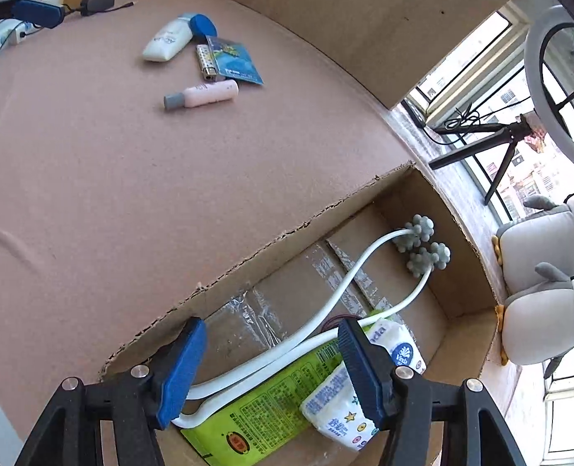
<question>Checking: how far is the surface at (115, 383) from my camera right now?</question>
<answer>About 5.5 centimeters.</answer>
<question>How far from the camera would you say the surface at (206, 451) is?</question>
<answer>About 10.1 centimeters.</answer>
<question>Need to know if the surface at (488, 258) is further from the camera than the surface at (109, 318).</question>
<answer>Yes.</answer>
